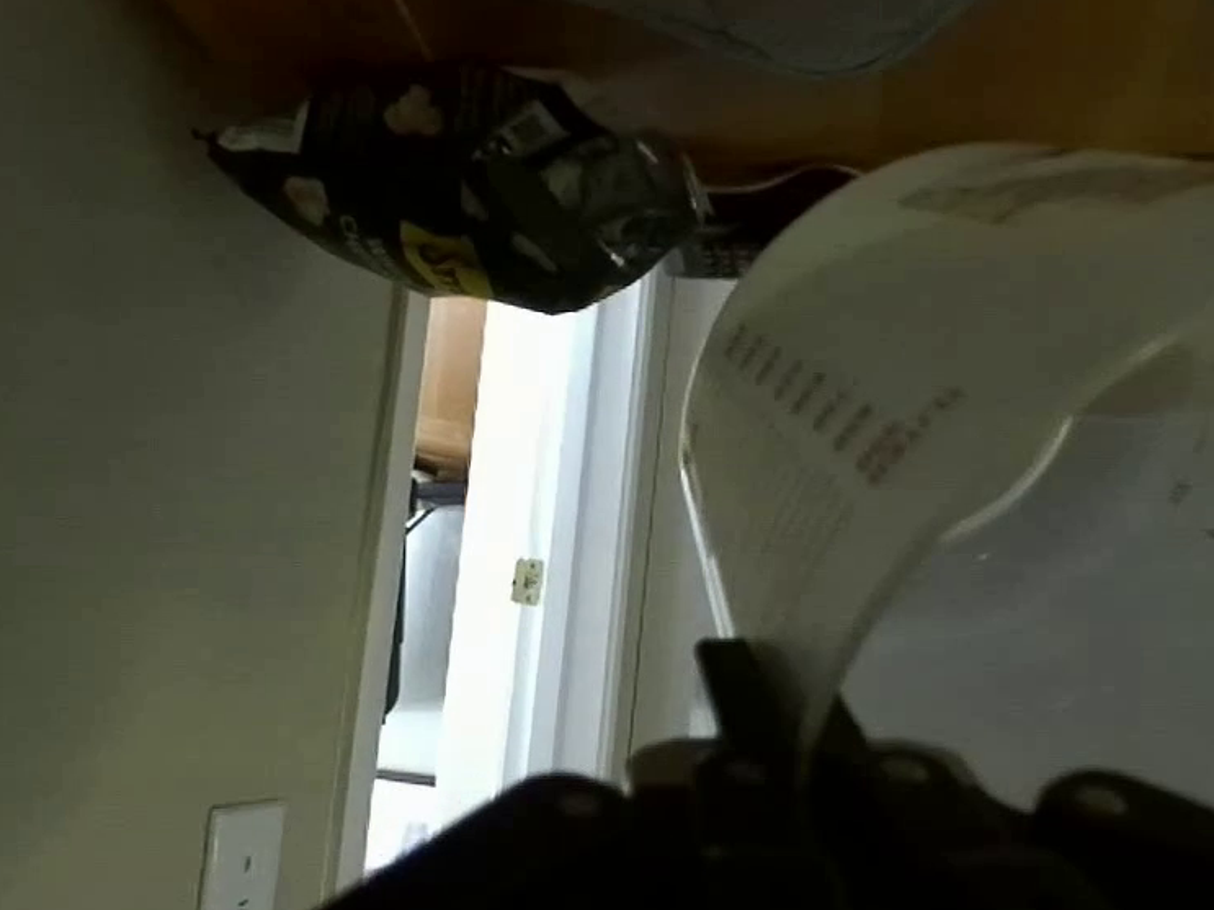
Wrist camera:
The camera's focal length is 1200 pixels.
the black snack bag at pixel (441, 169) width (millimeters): 82
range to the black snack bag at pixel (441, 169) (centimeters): 40
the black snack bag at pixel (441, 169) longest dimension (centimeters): 16
